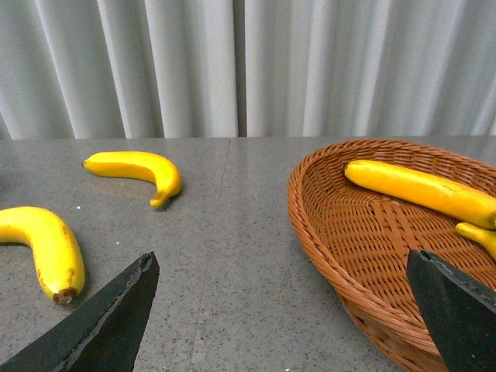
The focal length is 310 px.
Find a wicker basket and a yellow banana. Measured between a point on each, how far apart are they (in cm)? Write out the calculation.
Wicker basket: at (357, 232), depth ≈ 33.9 cm
Yellow banana: at (466, 203), depth ≈ 32.9 cm
Difference across the image ≈ 11.9 cm
Depth difference = 33.9 - 32.9 = 1.0 cm
Total distance = sqrt(difference across the image^2 + depth difference^2) = sqrt(11.9^2 + 1.0^2) = 11.9 cm
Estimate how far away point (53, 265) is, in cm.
26.6
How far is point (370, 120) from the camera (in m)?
0.640
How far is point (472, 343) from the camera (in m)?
0.075
